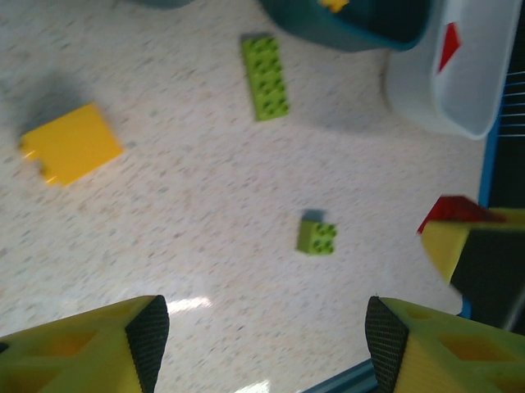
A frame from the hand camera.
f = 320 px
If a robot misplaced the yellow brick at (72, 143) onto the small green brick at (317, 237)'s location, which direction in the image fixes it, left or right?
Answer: left
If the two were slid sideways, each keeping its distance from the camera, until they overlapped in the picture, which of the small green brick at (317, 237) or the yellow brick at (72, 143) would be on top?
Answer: the yellow brick
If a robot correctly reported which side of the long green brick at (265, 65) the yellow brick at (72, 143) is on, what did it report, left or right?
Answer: left
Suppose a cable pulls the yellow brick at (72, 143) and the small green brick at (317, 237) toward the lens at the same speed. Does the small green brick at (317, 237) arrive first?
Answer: no
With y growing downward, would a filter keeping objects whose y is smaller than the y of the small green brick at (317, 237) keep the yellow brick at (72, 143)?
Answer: yes
